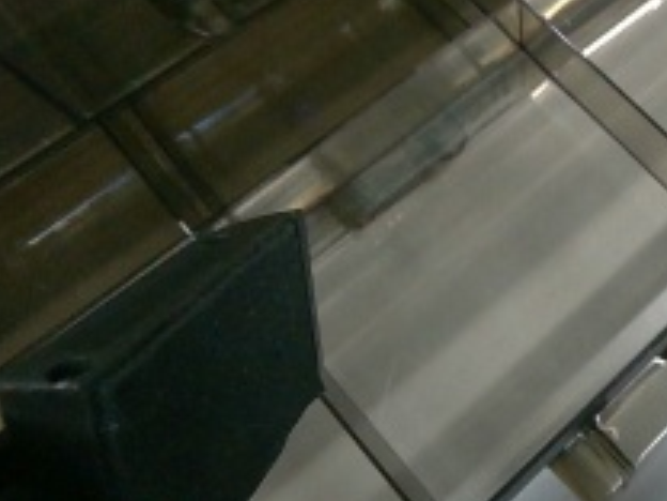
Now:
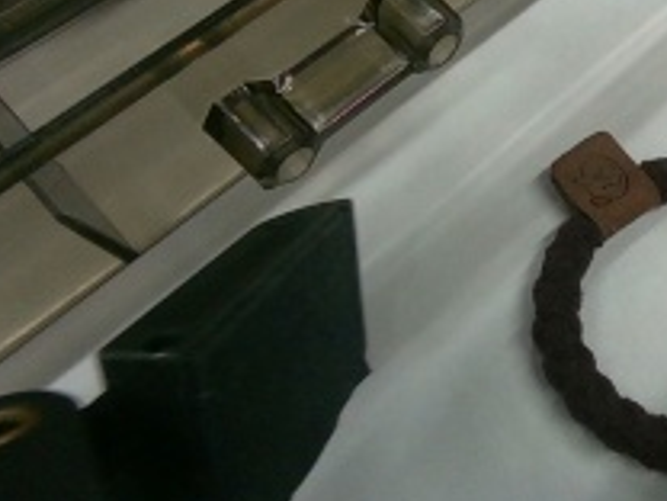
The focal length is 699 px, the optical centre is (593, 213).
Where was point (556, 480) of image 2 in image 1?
out of view
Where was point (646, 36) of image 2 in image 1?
out of view
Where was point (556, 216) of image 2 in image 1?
out of view
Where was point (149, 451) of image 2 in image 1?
on the gripper
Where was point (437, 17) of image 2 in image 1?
out of view
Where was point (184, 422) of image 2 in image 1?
on the gripper
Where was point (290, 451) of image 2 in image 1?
on the gripper
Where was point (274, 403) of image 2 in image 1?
on the gripper
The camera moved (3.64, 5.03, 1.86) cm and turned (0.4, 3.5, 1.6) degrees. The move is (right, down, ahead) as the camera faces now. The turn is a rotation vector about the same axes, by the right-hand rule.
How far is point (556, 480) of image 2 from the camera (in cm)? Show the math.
Match in image 1: out of view, so can't triangulate
Depth ≈ 11.6 cm
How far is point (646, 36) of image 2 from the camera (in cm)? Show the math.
Match in image 1: out of view, so can't triangulate
Depth ≈ 15.3 cm
